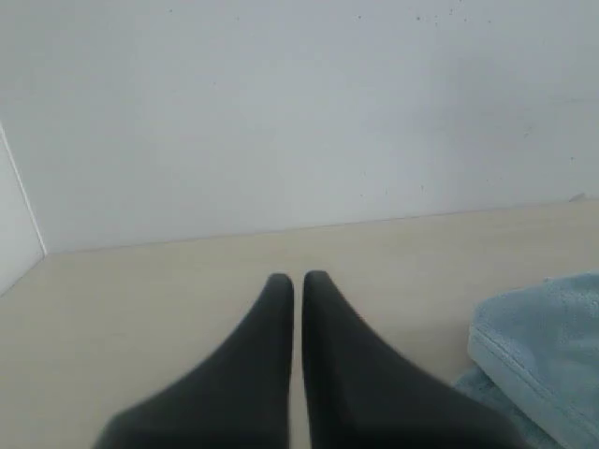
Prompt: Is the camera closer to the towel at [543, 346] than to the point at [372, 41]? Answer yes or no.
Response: Yes

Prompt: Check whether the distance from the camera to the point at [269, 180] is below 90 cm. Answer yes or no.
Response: Yes

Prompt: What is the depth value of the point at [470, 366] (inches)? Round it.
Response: I'd estimate 16 in.

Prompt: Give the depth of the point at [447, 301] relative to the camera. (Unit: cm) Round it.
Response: Roughly 48 cm from the viewpoint.

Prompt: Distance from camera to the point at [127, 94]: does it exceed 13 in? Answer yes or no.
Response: Yes

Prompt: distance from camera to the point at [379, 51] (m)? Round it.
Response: Its depth is about 0.59 m.

